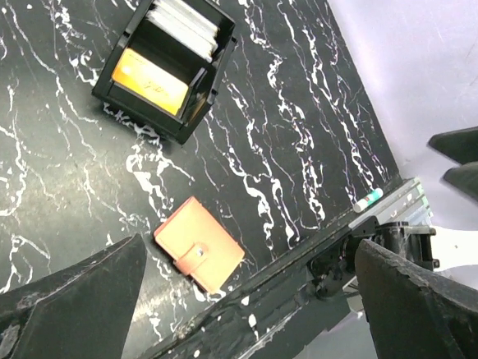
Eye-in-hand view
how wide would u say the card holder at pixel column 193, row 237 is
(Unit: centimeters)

around 7.7 cm

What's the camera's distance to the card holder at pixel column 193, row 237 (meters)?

around 0.445 m

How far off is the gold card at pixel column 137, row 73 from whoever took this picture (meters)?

around 0.433 m

